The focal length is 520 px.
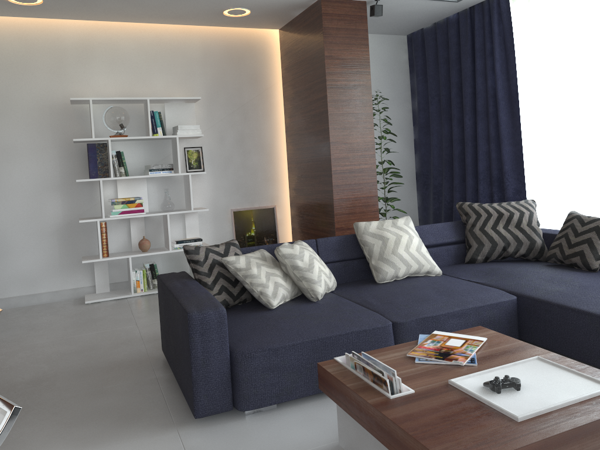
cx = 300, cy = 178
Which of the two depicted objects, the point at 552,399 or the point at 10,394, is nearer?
the point at 552,399

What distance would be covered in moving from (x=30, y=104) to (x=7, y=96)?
0.62 feet

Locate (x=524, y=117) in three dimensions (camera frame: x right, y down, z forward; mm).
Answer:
(2049, -559, 4720)

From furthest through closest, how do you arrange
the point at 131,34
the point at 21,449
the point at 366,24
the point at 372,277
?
the point at 131,34
the point at 366,24
the point at 372,277
the point at 21,449

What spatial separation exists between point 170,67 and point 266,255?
9.11 ft

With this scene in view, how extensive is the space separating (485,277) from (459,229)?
2.07ft

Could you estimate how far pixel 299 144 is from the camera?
203 inches

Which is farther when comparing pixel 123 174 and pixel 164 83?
pixel 164 83

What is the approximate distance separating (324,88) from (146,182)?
77.4 inches

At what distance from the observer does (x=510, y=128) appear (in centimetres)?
478

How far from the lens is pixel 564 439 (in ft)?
4.57

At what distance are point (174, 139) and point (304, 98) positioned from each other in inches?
51.4

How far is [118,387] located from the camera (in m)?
2.72

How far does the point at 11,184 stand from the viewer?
181 inches

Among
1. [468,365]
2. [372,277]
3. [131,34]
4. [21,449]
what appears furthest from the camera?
[131,34]

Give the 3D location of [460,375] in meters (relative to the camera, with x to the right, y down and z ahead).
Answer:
(0.55, 0.68, 1.79)

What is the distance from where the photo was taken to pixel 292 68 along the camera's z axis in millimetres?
5196

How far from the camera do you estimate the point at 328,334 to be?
2.44 metres

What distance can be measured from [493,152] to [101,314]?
3798mm

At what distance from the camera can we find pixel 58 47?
4.75 meters

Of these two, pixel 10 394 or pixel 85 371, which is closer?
pixel 10 394

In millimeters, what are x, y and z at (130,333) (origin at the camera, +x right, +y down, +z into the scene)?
(-1191, 1087, 3647)

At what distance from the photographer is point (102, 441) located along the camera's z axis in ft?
7.12
